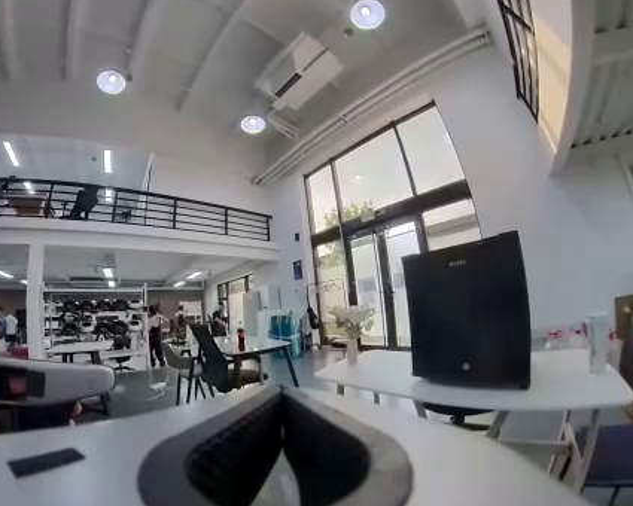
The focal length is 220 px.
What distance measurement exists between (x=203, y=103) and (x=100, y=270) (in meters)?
4.761

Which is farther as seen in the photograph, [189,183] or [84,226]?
[189,183]

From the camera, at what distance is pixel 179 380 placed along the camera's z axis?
6.714 ft

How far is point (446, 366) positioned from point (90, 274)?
8.162m

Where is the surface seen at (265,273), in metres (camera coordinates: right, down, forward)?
(-1.444, 0.567, 6.296)

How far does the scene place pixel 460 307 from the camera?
67.5 cm

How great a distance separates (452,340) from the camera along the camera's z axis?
0.684 meters

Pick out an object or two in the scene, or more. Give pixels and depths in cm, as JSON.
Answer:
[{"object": "fridge", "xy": [466, 310], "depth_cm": 66.0}]

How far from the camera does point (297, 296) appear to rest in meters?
5.380

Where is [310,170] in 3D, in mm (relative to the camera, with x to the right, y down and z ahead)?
(-128, -2167, 5797)

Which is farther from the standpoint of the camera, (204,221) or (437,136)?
(204,221)

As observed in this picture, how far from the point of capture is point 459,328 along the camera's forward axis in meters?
0.672

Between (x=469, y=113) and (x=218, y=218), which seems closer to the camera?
(x=469, y=113)

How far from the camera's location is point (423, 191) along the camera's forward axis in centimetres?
391.2

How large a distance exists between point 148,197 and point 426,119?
19.172 ft

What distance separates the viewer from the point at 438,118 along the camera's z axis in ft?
12.342

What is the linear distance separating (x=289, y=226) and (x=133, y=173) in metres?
4.840

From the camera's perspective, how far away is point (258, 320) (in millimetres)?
5544
